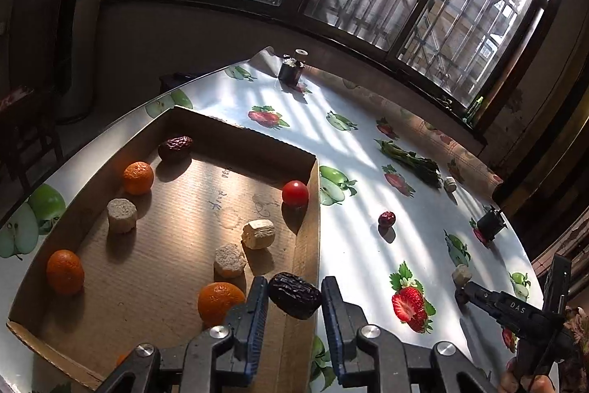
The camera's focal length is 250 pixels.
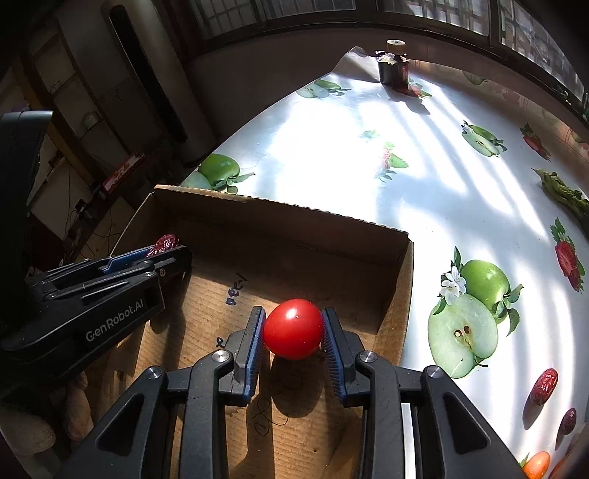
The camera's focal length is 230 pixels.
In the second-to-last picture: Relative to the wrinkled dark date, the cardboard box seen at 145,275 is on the left in the image.
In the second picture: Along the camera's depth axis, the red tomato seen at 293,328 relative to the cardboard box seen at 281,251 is closer.
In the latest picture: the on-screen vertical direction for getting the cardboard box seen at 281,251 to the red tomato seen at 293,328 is down
